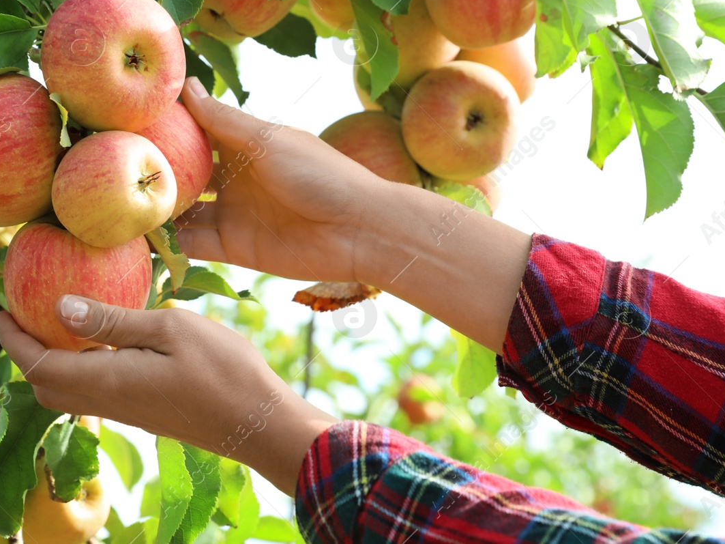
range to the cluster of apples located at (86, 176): 565 mm
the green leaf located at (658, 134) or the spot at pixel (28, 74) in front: the spot at pixel (28, 74)
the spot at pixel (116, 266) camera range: 591 mm
